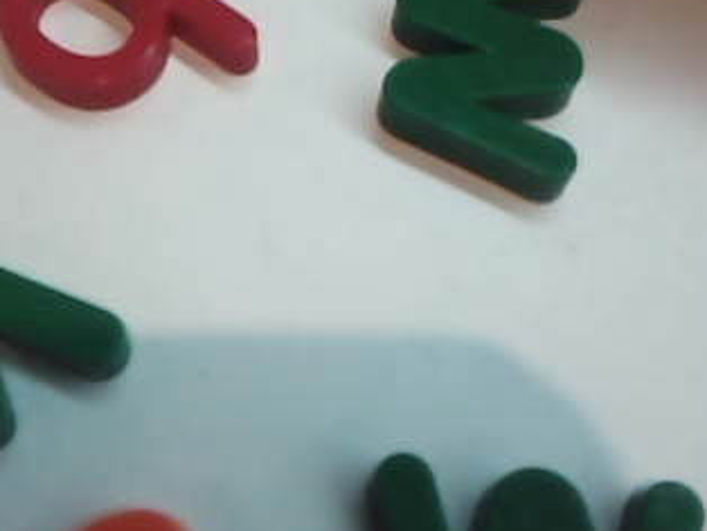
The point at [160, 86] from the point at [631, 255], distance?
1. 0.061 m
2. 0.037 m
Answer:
1
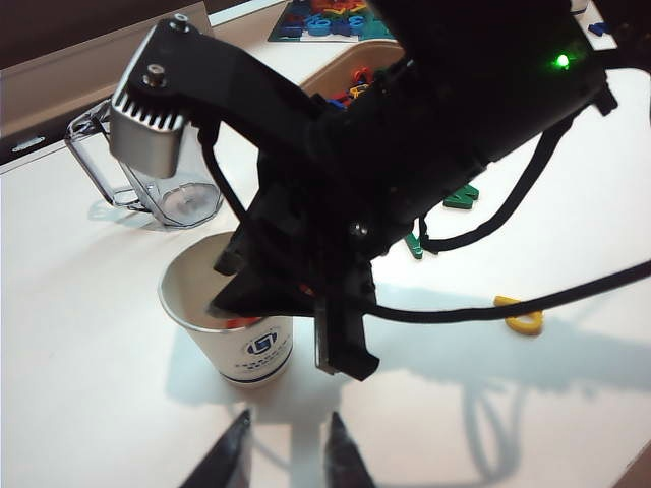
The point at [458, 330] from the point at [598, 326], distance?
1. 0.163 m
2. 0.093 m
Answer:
2
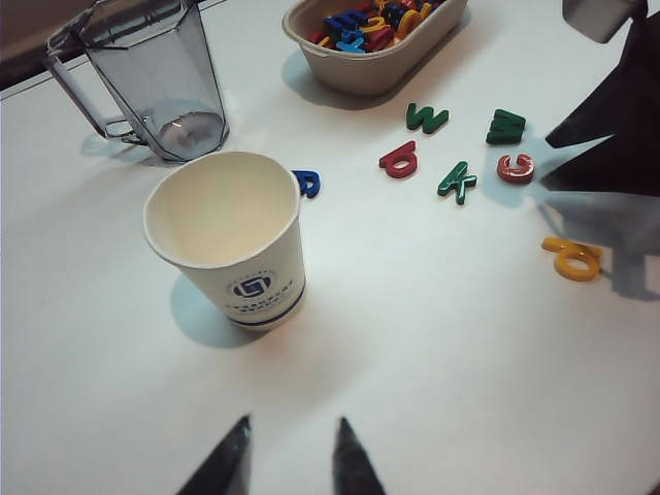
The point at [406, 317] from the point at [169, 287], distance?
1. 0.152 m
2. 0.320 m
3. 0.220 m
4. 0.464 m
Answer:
1
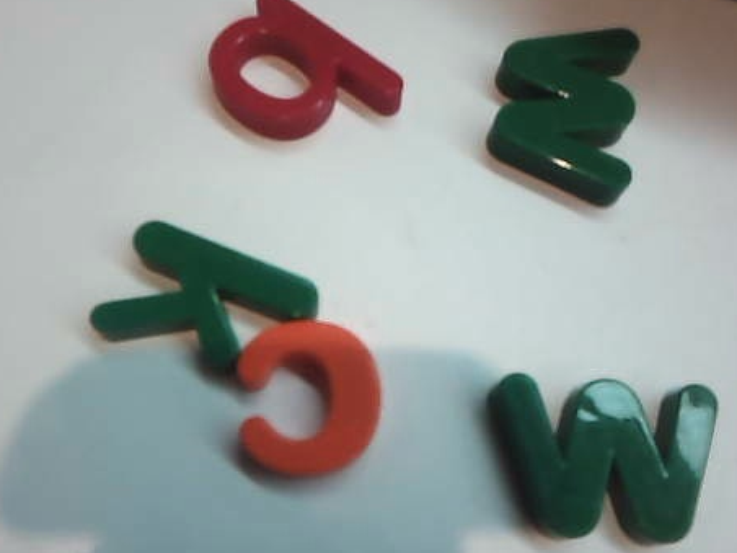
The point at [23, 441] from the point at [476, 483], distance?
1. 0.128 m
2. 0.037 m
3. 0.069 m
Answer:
3
